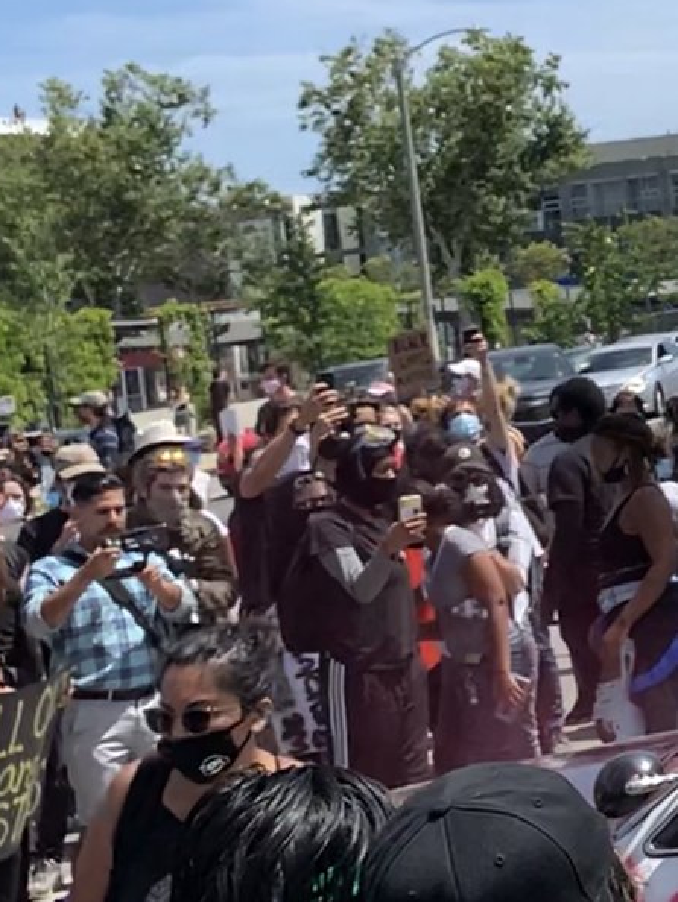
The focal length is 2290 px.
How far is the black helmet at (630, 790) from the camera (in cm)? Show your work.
Opposite edges: (602, 815), (677, 769)
Physical span ≈ 19.2 cm
Span in pixels = √((677 − 602)² + (815 − 769)²) = 88 px
Distance = focal length × physical span ÷ span in pixels = 2290 × 19.2 ÷ 88 = 499.6 cm
